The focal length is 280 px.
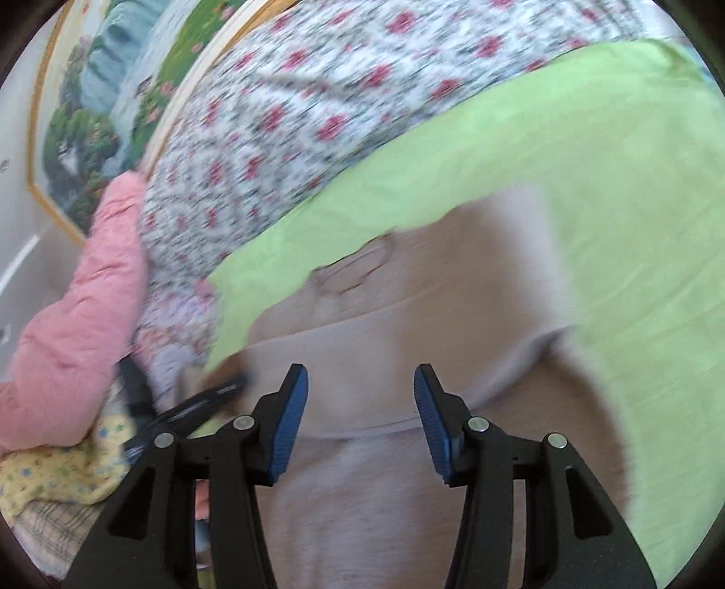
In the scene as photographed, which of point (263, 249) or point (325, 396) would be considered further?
point (263, 249)

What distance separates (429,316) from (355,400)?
0.090 meters

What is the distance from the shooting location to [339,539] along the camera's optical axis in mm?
160

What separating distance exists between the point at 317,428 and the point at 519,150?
0.382 metres

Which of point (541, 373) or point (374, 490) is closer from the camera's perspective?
point (541, 373)

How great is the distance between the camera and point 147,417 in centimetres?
18.1

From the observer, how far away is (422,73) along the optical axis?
0.984ft

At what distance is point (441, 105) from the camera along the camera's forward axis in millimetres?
331

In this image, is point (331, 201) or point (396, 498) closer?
point (396, 498)

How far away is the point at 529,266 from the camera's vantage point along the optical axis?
0.176 metres

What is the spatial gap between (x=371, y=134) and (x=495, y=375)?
0.378 meters

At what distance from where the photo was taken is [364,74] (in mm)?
314

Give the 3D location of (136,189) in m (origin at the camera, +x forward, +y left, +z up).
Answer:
(0.630, 0.715, 0.351)

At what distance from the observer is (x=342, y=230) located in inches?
17.30

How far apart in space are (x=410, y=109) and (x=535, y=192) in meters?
0.230

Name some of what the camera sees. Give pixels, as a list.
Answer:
- pink padded blanket (77, 317)
- gold-framed landscape painting (103, 103)

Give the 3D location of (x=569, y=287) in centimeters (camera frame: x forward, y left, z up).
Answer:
(16.2, -15.3, 0.9)

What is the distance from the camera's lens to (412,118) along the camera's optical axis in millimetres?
355
